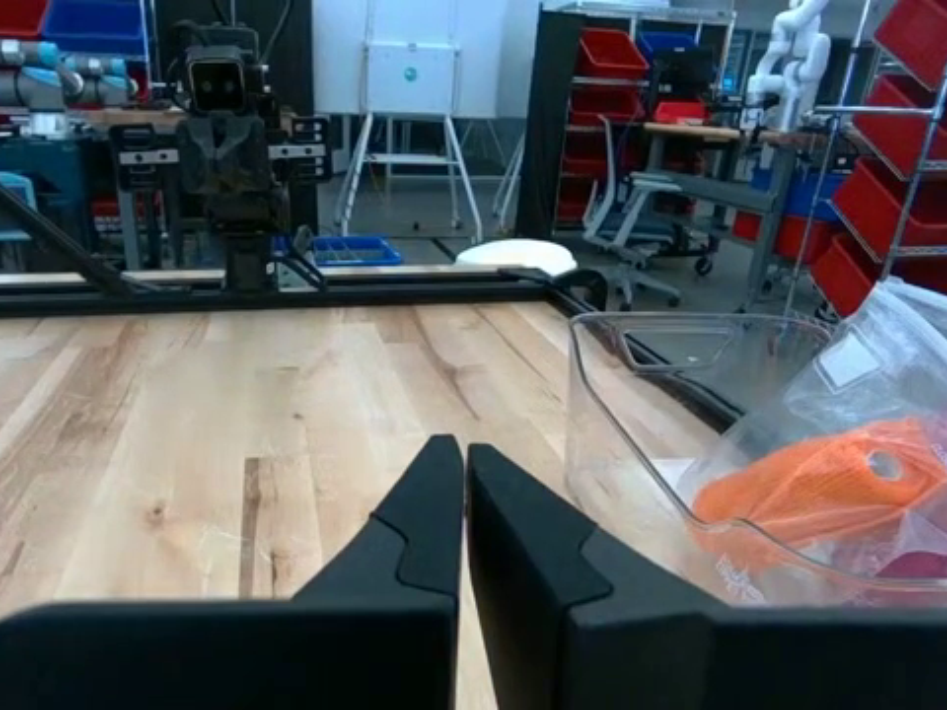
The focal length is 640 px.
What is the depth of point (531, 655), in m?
0.07
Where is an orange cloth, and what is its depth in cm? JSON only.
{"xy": [837, 486], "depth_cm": 27.2}
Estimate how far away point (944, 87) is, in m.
2.23
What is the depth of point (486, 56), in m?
4.40
